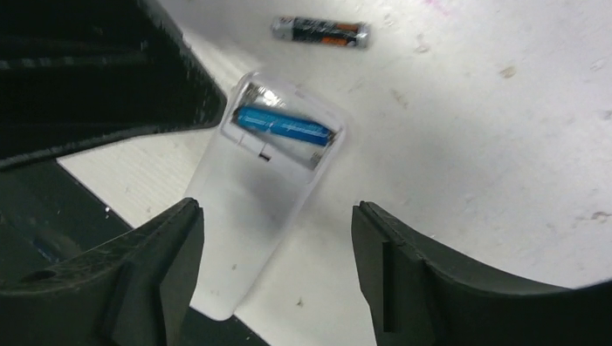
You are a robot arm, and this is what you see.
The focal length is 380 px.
the spot at pixel (607, 86) camera distance	15.8 cm
the spot at pixel (63, 274) observed depth	7.1 cm
distant one of the spot at pixel (436, 313), the spot at pixel (328, 164)	the spot at pixel (328, 164)
the spot at pixel (357, 3) camera depth	16.2 cm
distant one of the spot at pixel (99, 129), the spot at pixel (433, 39)	the spot at pixel (433, 39)
